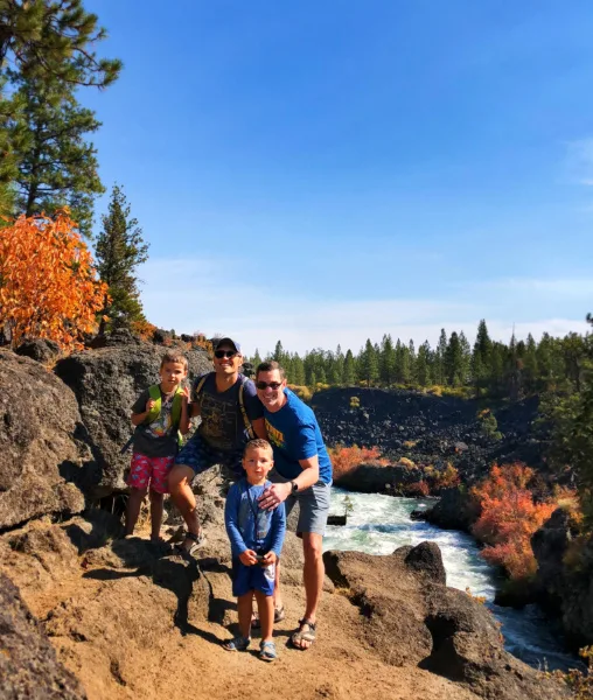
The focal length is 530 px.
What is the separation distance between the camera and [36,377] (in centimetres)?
643

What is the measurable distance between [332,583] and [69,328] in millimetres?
5933

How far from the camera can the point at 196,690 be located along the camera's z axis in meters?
4.06

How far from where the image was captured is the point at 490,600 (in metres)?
22.2

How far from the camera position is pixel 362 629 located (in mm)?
5973

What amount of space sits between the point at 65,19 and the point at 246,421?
470 inches

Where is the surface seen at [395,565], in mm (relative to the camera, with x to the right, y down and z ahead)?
(1651, 3605, 8836)

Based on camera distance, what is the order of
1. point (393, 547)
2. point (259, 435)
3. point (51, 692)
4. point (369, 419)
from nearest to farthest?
point (51, 692) → point (259, 435) → point (393, 547) → point (369, 419)

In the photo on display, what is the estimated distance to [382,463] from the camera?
5209cm

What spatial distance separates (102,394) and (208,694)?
4235 millimetres

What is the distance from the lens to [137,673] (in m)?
4.06

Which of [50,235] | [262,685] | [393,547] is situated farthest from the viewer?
[393,547]

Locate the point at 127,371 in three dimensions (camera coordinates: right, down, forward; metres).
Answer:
(-2.40, 0.31, 7.52)

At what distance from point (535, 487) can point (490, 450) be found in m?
16.8

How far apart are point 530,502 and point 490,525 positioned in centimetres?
432

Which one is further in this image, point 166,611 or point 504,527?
point 504,527

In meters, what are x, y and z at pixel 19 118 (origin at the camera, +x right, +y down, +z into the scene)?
(-6.70, -5.60, 12.76)

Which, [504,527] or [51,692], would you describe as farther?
[504,527]

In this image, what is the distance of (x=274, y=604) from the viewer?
5.32 meters

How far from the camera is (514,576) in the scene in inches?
917

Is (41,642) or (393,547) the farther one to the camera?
(393,547)

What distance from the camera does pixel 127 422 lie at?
7.25 metres

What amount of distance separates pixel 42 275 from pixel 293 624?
6.08 metres
